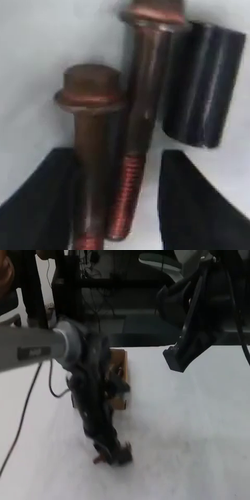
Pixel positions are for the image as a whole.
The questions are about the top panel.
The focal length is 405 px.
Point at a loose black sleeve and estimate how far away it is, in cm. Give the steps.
Position in the image: (205, 88)
Edge pixels: (185, 144), (216, 26)
Size in the image = √((216 − 185)² + (144 − 26)²) = 122 px
Real size ≈ 3.2 cm
Distance = focal length × real size / size in the image = 405 × 3.2 / 122 = 10.6 cm
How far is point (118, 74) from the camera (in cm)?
10.1
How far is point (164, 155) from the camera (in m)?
0.11
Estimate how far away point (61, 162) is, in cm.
10.4
